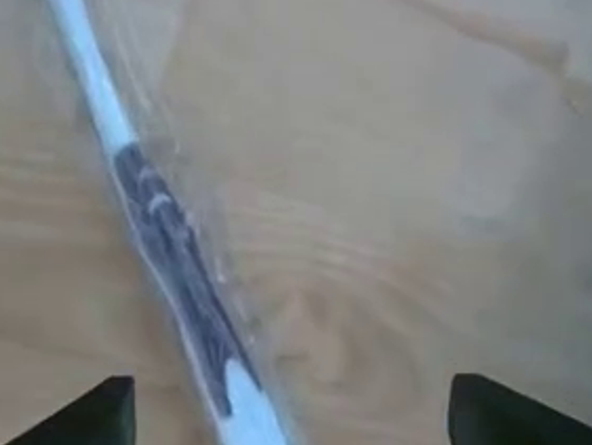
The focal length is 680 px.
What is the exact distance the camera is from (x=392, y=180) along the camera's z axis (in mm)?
160

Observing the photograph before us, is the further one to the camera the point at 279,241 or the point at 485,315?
the point at 485,315

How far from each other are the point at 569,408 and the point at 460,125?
8.7cm

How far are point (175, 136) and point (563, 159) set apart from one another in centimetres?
9.7

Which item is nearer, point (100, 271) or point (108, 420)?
point (108, 420)

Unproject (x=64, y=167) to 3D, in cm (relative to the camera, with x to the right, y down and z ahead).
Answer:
(-4.6, -1.1, 13.2)

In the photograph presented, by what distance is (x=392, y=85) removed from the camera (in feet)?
0.513

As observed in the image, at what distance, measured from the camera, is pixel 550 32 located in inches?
6.66

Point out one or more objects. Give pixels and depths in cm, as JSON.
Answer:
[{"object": "wrapped toothbrush", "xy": [169, 239], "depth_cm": 13.9}]

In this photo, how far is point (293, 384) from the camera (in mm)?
157

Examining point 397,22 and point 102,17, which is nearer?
point 102,17

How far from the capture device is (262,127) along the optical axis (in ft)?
0.480

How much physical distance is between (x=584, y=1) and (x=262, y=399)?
0.119 metres

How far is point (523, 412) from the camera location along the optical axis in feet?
0.297

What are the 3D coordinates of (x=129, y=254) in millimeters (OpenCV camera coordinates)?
(-35, 7, 139)

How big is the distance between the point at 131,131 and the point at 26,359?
0.052m

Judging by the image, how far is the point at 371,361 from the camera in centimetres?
16.4

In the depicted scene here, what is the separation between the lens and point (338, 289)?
0.158 metres
